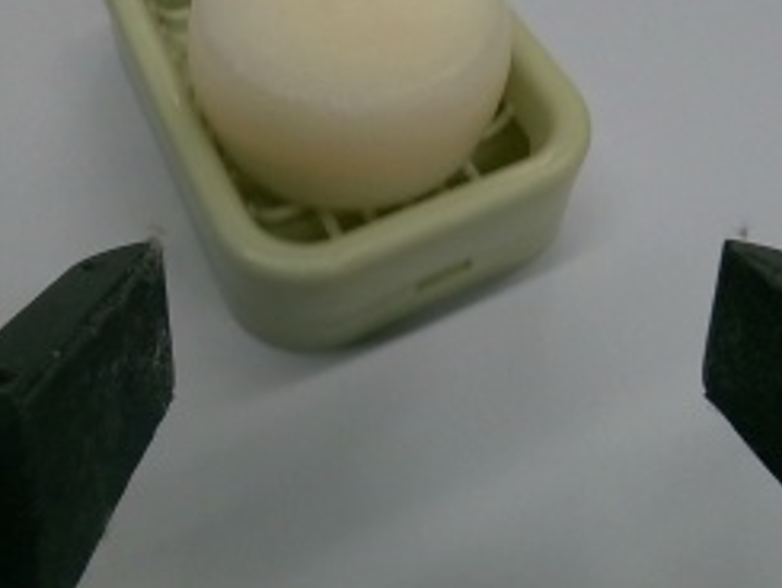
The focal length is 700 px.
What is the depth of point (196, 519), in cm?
13.5
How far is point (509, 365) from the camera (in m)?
0.152
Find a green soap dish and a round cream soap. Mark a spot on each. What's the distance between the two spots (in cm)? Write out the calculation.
Green soap dish: at (518, 202), depth ≈ 14.0 cm
Round cream soap: at (349, 49), depth ≈ 13.4 cm
Offset across the image ≈ 4.5 cm
Depth offset = 14.0 − 13.4 = 0.6 cm
Distance = √(offset across the image² + depth offset²) = √(4.5² + 0.6²) = 4.5 cm
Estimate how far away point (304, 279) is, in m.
0.129
